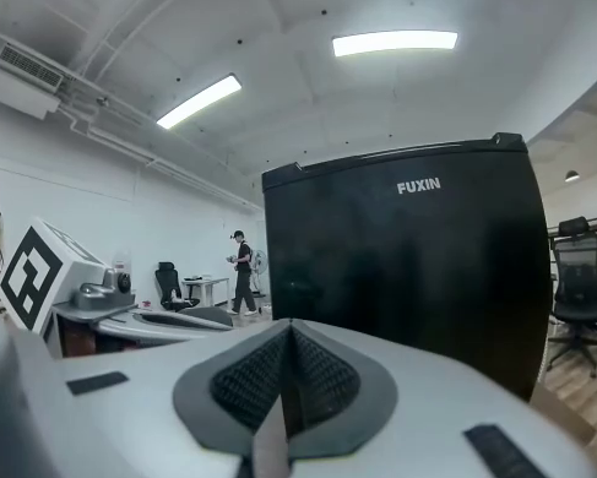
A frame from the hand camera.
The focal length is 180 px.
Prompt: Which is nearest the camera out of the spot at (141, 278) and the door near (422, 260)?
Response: door near (422, 260)

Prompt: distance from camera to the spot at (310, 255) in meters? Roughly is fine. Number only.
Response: 0.2

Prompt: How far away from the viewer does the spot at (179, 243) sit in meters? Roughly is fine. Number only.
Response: 3.4

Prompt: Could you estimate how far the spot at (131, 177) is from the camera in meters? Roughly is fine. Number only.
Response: 2.4

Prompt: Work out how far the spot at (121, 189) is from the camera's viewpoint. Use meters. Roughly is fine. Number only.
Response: 2.2

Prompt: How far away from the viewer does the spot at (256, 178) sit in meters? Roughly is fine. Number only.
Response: 5.6

